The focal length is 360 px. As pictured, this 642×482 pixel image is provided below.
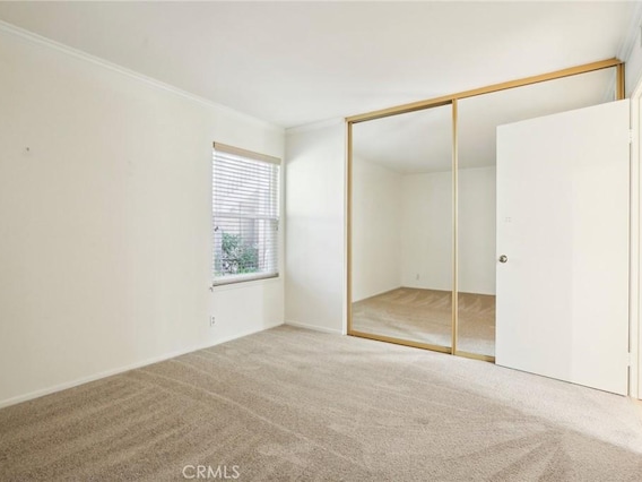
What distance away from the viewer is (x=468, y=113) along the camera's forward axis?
3825 millimetres

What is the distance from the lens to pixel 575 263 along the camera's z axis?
2681mm

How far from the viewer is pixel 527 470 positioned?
1697mm

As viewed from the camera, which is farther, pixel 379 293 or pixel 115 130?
pixel 379 293

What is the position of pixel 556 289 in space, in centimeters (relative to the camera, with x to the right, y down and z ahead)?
(185, 38, 276)

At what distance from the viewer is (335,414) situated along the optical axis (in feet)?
7.40

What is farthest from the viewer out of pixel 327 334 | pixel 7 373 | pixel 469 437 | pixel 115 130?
pixel 327 334

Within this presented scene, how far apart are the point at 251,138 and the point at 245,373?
99.8 inches

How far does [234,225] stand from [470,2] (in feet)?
9.50

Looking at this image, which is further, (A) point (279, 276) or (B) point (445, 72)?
(A) point (279, 276)

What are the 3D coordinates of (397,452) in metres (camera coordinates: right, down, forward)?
(0.40, 1.11, 1.86)

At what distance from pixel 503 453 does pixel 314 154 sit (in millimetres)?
3418

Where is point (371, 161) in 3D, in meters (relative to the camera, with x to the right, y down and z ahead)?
(0.90, -1.41, 6.32)

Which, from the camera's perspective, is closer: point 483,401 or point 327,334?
point 483,401

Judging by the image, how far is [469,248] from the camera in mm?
6844

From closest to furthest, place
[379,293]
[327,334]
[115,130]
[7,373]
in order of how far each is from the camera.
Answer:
[7,373], [115,130], [327,334], [379,293]

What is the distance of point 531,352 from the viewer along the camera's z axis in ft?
9.45

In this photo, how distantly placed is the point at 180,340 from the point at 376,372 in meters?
1.85

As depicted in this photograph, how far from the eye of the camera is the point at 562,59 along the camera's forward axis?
265cm

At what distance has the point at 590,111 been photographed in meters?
2.62

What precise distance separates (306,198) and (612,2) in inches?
122

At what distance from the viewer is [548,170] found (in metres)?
2.79

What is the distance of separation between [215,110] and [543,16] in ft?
9.45
